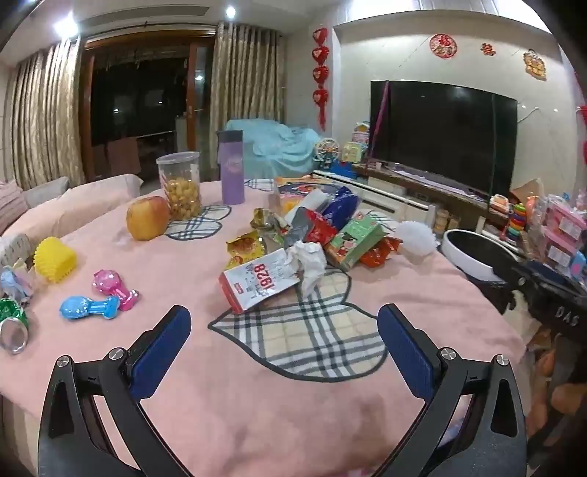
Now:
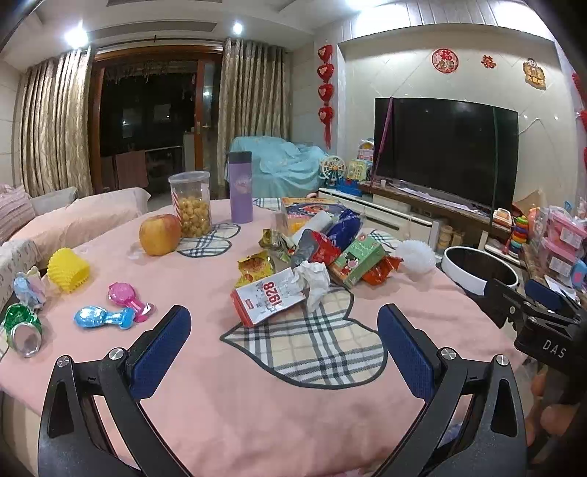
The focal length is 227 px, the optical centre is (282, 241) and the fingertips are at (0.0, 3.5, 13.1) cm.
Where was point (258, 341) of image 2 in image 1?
[249, 328]
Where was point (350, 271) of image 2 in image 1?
[347, 252]
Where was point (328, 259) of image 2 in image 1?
[324, 240]
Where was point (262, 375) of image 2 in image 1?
[254, 367]
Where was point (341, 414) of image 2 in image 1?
[340, 409]
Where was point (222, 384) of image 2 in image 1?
[212, 377]
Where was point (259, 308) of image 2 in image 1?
[249, 292]
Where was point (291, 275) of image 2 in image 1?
[284, 256]
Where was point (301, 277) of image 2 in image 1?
[295, 259]
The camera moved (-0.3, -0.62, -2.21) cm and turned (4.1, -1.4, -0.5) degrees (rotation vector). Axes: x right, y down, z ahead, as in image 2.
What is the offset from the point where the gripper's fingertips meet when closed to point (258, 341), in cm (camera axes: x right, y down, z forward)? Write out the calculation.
Same point in image 1: (249, 328)
Lens distortion: small
With the camera's turn undone = (249, 328) rotated by (-4.1, 1.4, 0.5) degrees = (253, 347)
Disparity in y = 347 − 341 = 6 px, too small to triangulate
Depth ≈ 24.3 cm
Right of the camera ≈ -2.8 cm
Down from the camera ≈ 11.5 cm
From the fingertips = (right, down, depth) − fingertips = (-2.8, 11.5, 24.3) − (0.0, 3.5, 13.1) = (-2.8, 8.0, 11.2) cm
Between the fingers? no
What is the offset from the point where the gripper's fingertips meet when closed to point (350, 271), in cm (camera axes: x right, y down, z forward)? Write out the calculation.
Same point in image 1: (347, 252)
Lens distortion: small
With the camera's turn undone = (347, 252) rotated by (-4.1, 1.4, 0.5) degrees = (353, 269)
Disparity in x = 353 − 350 = 3 px, too small to triangulate
Depth ≈ 33.4 cm
Right of the camera ≈ 10.3 cm
Down from the camera ≈ 4.6 cm
From the fingertips = (right, down, depth) − fingertips = (10.3, 4.6, 33.4) − (0.0, 3.5, 13.1) = (10.3, 1.1, 20.3) cm
Between the fingers? no
